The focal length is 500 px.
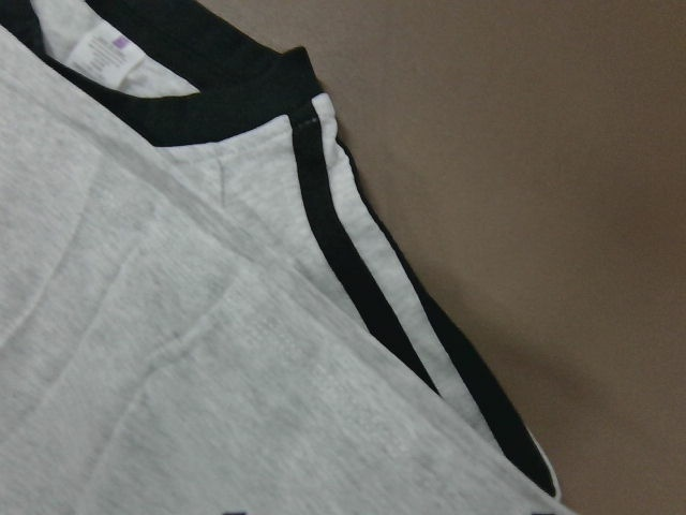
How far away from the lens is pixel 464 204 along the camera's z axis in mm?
183

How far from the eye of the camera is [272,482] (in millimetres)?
177

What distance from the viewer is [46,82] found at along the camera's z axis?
205 mm

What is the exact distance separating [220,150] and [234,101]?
21 mm

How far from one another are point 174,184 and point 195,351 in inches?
2.58

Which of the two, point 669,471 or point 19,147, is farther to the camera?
point 19,147

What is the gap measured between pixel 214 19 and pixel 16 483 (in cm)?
19.8

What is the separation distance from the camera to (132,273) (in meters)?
0.19

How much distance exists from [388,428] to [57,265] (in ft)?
0.47

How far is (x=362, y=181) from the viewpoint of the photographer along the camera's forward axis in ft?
0.62

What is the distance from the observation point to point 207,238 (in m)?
0.19

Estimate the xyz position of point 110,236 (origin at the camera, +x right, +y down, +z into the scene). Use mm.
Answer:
(-92, -8, 196)

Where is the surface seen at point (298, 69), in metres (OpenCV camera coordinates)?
(-0.018, -0.073, 0.195)

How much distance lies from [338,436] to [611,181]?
0.13m

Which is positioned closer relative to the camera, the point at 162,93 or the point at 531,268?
the point at 531,268

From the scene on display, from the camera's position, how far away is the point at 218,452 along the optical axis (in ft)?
0.59

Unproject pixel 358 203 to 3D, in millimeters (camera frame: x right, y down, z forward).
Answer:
(5, -20, 184)

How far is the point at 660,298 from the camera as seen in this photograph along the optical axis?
17.1 cm

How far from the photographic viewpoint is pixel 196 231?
0.623 ft

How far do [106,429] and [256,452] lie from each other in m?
0.06

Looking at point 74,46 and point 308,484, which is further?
point 74,46
